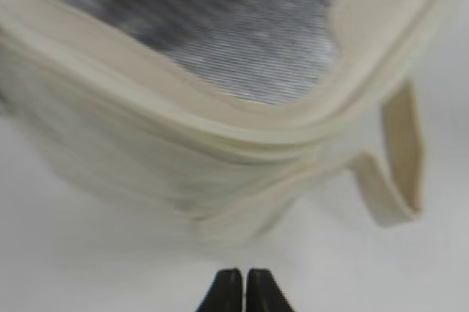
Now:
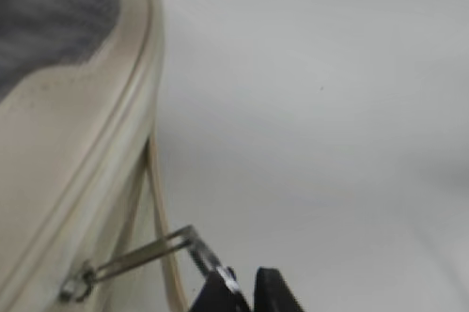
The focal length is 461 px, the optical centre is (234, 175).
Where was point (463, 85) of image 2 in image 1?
out of view
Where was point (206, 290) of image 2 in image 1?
on the gripper
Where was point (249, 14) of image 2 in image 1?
out of view
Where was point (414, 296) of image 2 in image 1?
out of view
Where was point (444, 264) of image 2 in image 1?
out of view
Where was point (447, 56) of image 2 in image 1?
out of view
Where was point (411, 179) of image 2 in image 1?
out of view
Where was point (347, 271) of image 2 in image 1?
out of view
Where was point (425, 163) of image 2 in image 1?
out of view
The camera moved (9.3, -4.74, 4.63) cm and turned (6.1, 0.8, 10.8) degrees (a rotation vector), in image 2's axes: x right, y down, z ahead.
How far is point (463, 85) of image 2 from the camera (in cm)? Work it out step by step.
In image 1: out of view, so can't triangulate
Estimated depth ≈ 29.9 cm
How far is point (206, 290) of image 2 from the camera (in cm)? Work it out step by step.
In image 1: it moves with the camera, so can't triangulate
Estimated depth ≈ 10.3 cm
